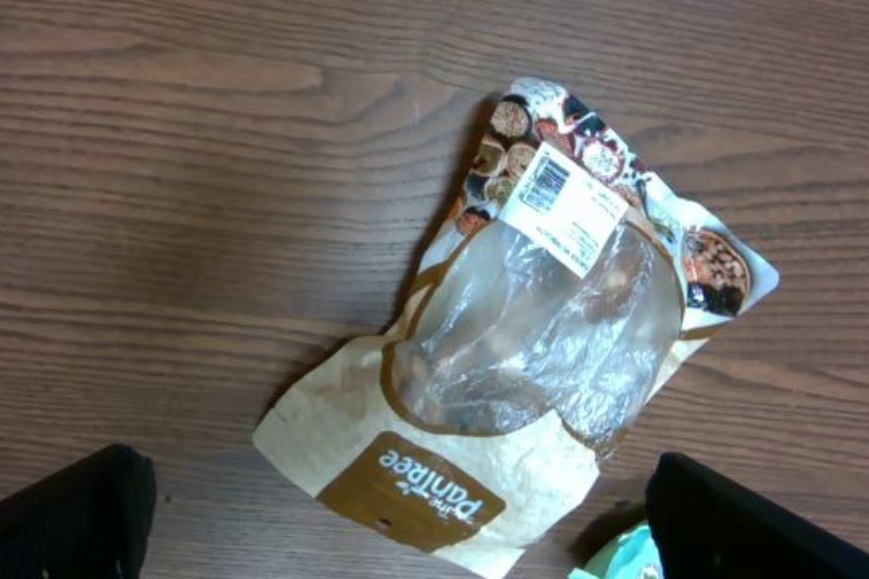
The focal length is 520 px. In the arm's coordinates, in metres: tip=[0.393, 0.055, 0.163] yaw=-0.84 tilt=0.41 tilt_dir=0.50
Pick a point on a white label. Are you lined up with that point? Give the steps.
White label: pixel (564, 209)
Spot straight below the gripper: (360, 340)
Gap right in the picture ≈ 0.082 m
Gap up in the picture ≈ 0.061 m
Picture right, in the arm's axes = (cos(yaw), sin(yaw)) = (cos(-0.84), sin(-0.84)) = (0.667, -0.745)
Picture up, in the arm's axes = (-sin(yaw), cos(yaw)) = (0.745, 0.667)
Move = gap right × picture right + gap up × picture up = 0.082 × (0.667, -0.745) + 0.061 × (0.745, 0.667) = (0.100, -0.020) m
New position = tip + move = (0.393, 0.055) + (0.100, -0.020) = (0.493, 0.035) m
Length of the move = √(0.100² + (-0.020)²) = 0.102 m
Lined up (within 0.02 m)? 0.102 ≥ 0.02, so no
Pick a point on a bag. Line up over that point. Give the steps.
Bag: pixel (446, 431)
Spot straight below the gripper: (360, 340)
Gap right in the picture ≈ 0.035 m
Gap up in the picture ≈ -0.033 m
Picture right, in the arm's axes = (cos(yaw), sin(yaw)) = (cos(-0.84), sin(-0.84)) = (0.667, -0.745)
Picture up, in the arm's axes = (-sin(yaw), cos(yaw)) = (0.745, 0.667)
Move = gap right × picture right + gap up × picture up = 0.035 × (0.667, -0.745) + (-0.033) × (0.745, 0.667) = (-0.001, -0.048) m
New position = tip + move = (0.393, 0.055) + (-0.001, -0.048) = (0.392, 0.007) m
Length of the move = √((-0.001)² + (-0.048)²) = 0.048 m
Lined up to begin with (within 0.02 m)? 0.048 ≥ 0.02, so no
